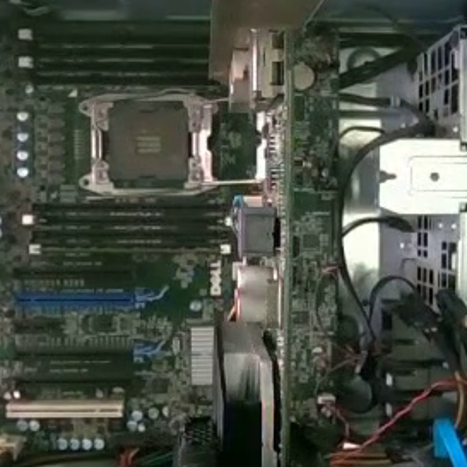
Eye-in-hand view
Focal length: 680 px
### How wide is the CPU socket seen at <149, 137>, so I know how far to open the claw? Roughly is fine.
9 cm.

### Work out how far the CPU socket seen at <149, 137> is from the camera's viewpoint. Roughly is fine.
50 cm.

